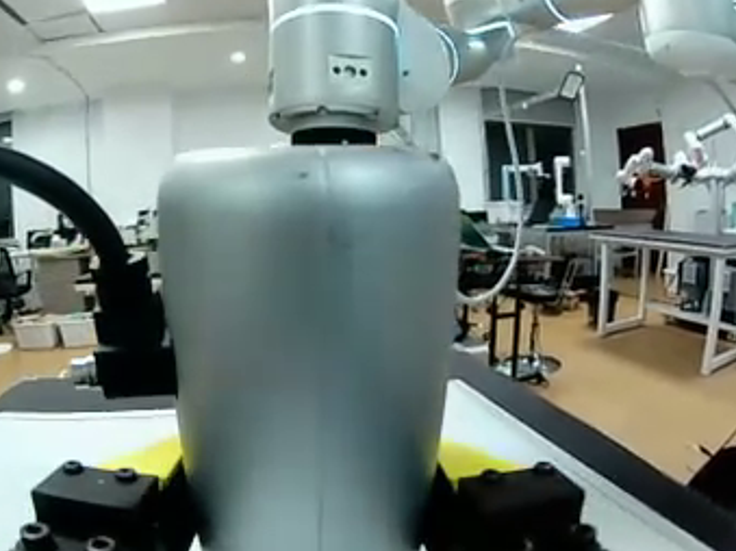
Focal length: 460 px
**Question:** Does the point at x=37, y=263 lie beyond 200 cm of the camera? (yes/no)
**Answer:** yes

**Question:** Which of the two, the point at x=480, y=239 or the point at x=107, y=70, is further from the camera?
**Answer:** the point at x=107, y=70

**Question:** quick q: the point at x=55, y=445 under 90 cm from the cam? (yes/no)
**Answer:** yes

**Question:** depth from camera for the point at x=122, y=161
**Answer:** 447 cm

